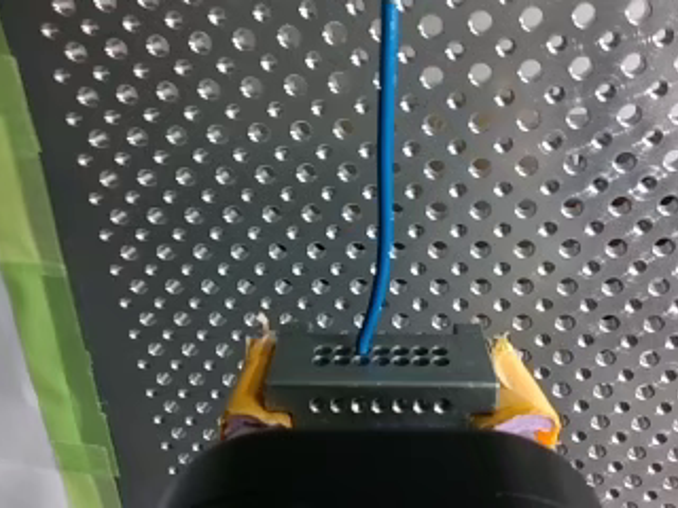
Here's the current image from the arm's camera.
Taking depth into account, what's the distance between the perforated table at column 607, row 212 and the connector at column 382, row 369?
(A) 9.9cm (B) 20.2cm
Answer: B
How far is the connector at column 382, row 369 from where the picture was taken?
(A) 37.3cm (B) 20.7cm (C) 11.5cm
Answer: C
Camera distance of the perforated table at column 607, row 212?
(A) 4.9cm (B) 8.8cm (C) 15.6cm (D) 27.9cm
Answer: D
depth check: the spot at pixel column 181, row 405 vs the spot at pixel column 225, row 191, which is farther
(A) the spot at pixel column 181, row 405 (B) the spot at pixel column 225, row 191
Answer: A
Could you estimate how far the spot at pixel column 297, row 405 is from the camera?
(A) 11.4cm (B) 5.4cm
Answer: A
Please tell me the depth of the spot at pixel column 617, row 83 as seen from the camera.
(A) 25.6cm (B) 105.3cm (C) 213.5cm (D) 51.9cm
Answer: A
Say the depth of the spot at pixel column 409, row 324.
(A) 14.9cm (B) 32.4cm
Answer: B
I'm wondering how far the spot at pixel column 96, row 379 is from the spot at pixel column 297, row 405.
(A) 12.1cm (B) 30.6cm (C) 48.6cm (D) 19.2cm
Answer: B
